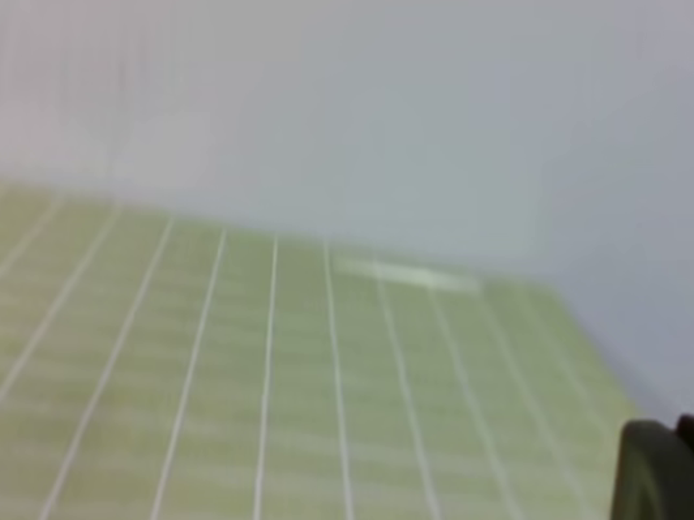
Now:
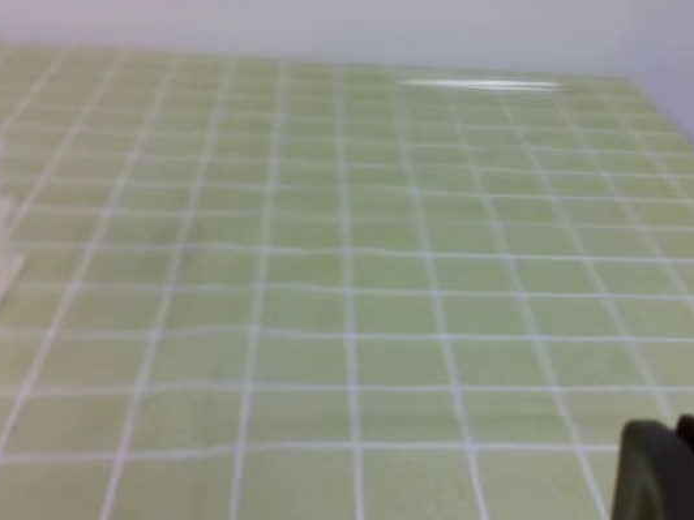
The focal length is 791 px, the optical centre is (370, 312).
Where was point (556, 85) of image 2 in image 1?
[481, 282]
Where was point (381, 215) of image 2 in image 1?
[301, 400]
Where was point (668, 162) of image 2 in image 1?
[580, 374]
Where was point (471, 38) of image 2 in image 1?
[407, 228]
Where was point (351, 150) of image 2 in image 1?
[280, 325]
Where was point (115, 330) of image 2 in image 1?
[1, 506]
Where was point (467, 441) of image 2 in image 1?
out of view
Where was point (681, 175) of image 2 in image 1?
[591, 389]
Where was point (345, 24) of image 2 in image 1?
[289, 199]
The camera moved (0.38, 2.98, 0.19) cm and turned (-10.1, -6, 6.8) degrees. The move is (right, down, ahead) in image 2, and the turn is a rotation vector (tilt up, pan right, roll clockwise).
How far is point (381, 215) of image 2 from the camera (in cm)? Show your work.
Match in image 1: (301, 400)
Lens distortion: small
With the camera's turn undone = (301, 400) rotated by (10.1, 6, -6.8) degrees = (387, 263)
Parallax in y = 263 - 215 = 48 px
Pixels from centre = 263 - 312 = -49 px
Depth = (focal length × move down - pixels from centre × move ahead) / parallax = (791 × 2.98 - (-49) × 0.19) / 48 = (2357.18 - (-9.31)) / 48 = 2366.49 / 48 = 49.3 cm
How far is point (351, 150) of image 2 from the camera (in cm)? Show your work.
Match in image 1: (280, 325)
Lens distortion: small
With the camera's turn undone = (280, 325) rotated by (10.1, 6, -6.8) degrees = (357, 191)
Parallax in y = 191 - 150 = 41 px
Pixels from centre = 191 - 312 = -121 px
Depth = (focal length × move down - pixels from centre × move ahead) / parallax = (791 × 2.98 - (-121) × 0.19) / 41 = (2357.18 - (-22.99)) / 41 = 2380.17 / 41 = 58.1 cm
